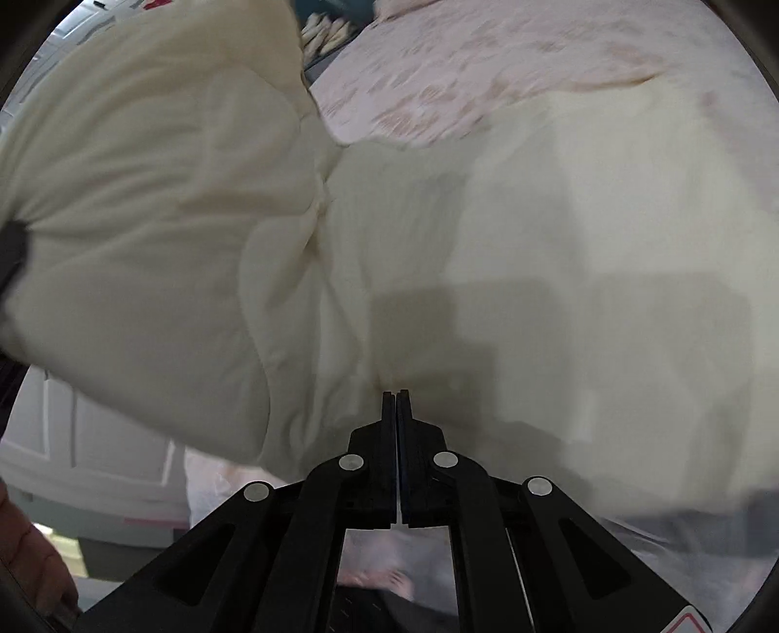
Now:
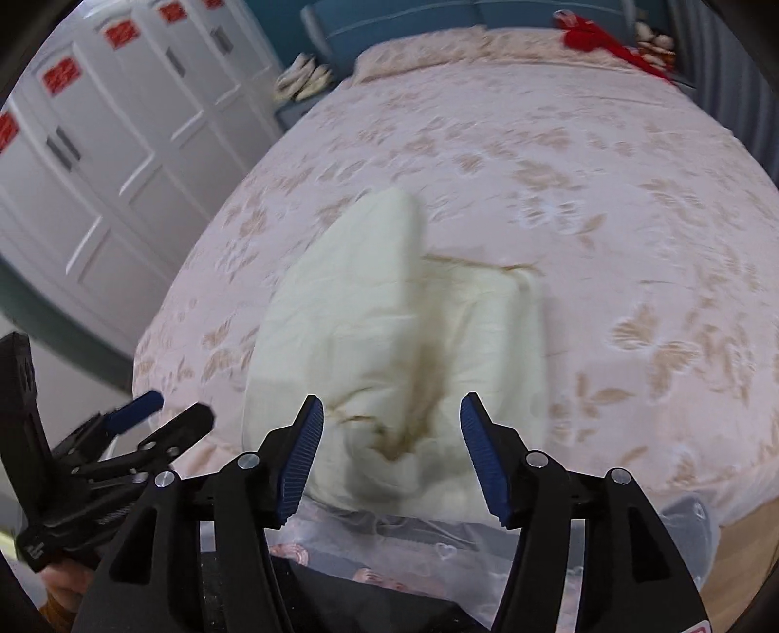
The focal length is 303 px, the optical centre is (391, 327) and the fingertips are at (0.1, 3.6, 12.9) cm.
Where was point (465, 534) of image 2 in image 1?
[671, 531]
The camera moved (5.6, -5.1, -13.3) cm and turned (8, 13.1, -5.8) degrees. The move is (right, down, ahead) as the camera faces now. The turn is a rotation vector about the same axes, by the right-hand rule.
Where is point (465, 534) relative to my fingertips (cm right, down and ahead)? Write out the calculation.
Match in image 1: (671, 531)
Lens distortion: too large to triangulate
Estimated depth ≈ 22.8 cm
Right of the camera ≈ 7.0 cm
Down from the camera ≈ 19.4 cm
Offset = (right, down, depth) - fingertips = (7.0, 19.4, 22.8) - (0.1, 3.6, 12.9) = (6.9, 15.8, 9.9) cm
Between the fingers? no
